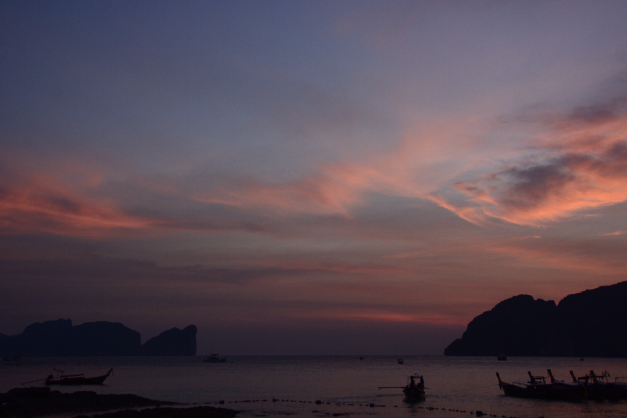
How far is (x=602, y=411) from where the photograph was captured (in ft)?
147

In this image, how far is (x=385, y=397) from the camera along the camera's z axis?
57.9 m

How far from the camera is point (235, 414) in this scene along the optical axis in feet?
133

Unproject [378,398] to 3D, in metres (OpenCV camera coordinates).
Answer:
(7.81, 22.96, 56.31)

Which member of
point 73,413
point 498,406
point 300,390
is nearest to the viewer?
point 73,413

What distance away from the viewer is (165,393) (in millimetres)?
62062

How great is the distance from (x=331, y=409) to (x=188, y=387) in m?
35.7

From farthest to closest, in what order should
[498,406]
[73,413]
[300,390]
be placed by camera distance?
1. [300,390]
2. [498,406]
3. [73,413]

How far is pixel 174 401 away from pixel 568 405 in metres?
42.4

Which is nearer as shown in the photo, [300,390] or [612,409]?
[612,409]

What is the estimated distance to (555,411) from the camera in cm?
4494

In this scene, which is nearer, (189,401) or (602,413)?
(602,413)

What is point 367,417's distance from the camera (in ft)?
135

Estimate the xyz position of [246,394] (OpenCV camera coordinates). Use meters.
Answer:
(-8.65, 24.01, 60.12)

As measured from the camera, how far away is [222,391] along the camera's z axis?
64688mm

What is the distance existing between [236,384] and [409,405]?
3806 centimetres

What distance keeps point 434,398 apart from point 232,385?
113 feet

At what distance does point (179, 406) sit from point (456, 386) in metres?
46.2

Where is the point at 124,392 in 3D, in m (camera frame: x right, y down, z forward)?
(-25.95, 25.18, 63.88)

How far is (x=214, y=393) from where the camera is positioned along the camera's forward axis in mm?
62250

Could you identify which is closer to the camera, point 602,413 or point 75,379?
point 602,413

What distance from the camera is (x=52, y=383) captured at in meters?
76.6

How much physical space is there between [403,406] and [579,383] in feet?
75.3
